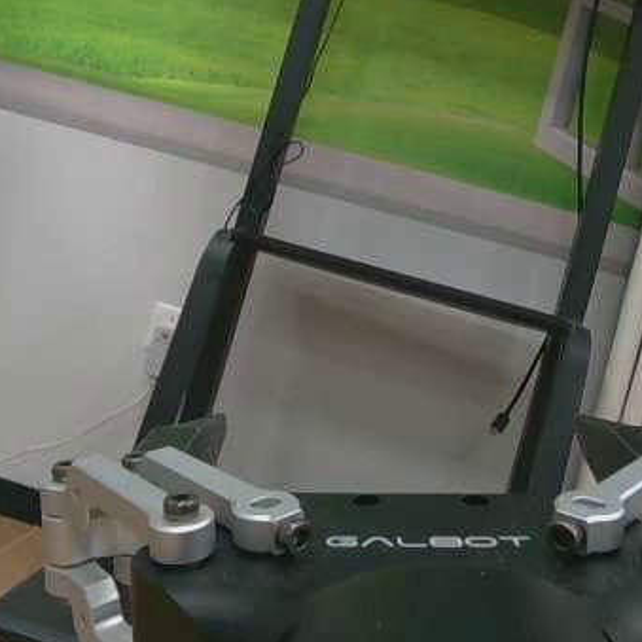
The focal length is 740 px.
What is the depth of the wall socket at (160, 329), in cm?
126.4
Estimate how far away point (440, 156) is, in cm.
129.1
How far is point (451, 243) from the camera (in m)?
1.282
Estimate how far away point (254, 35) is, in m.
1.319
